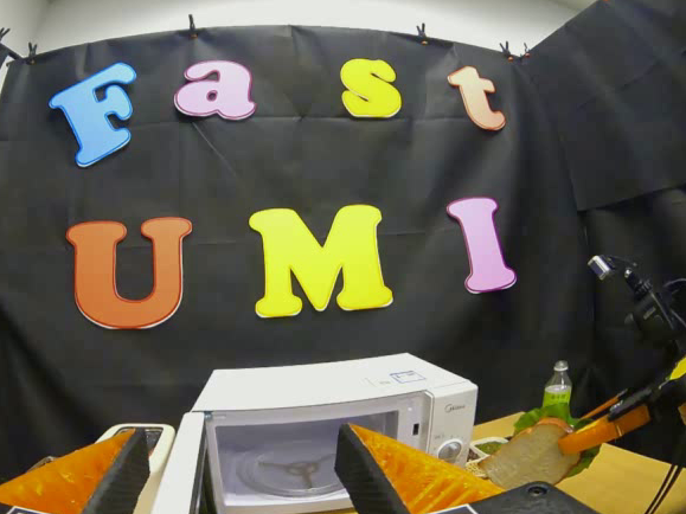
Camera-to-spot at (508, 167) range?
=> Approximately 42.4 in
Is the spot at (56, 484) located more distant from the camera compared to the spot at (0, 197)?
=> No
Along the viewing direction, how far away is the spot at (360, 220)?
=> Approximately 38.2 in
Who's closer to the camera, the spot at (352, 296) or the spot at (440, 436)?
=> The spot at (440, 436)
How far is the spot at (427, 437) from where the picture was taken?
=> Approximately 18.2 in
